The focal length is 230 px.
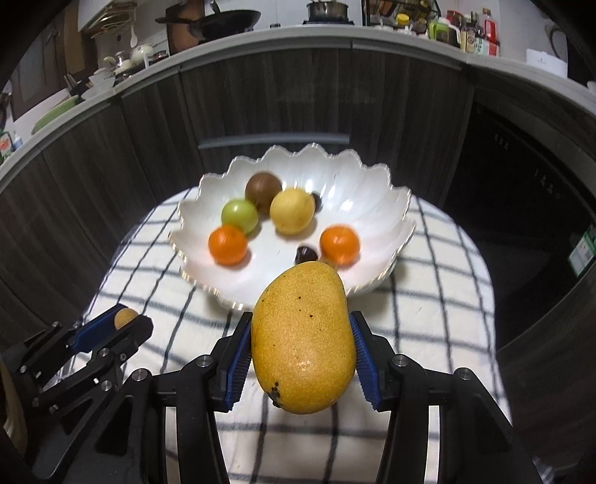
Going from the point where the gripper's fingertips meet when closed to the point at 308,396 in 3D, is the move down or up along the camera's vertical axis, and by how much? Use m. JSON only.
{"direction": "down", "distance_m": 0.017}

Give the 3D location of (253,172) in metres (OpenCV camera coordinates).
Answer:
(-0.077, -0.133, 0.341)

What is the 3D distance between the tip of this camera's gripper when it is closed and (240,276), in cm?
15.0

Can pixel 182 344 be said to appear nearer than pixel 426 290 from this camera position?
Yes

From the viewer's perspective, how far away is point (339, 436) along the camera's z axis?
0.489 ft

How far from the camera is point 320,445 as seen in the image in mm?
145

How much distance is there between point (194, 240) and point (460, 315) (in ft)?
1.079

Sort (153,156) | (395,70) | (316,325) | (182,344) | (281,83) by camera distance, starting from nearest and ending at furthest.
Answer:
1. (316,325)
2. (182,344)
3. (395,70)
4. (281,83)
5. (153,156)

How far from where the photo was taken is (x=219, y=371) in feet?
0.230

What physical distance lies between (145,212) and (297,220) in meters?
1.079

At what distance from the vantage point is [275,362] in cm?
8.4

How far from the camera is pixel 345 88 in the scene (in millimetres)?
562

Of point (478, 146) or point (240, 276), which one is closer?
point (240, 276)

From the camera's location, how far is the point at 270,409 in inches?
6.70

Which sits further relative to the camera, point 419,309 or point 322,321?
point 419,309

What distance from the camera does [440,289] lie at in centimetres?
23.8

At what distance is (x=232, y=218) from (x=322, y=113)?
0.580 m

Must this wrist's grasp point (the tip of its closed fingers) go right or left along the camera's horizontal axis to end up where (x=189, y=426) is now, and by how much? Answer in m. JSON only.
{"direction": "left", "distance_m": 0.031}

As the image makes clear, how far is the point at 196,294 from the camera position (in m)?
0.255

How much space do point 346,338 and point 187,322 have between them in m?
0.206

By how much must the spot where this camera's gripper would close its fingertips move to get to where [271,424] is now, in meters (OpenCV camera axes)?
(-0.027, 0.110, 0.031)

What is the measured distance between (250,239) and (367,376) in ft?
0.826

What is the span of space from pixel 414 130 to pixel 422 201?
0.456 meters

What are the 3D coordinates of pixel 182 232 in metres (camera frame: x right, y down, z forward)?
(-0.141, -0.028, 0.244)

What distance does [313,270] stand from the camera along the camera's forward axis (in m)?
0.114

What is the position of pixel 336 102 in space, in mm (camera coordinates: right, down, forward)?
(112, -487, 604)

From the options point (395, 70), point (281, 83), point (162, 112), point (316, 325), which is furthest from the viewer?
point (162, 112)
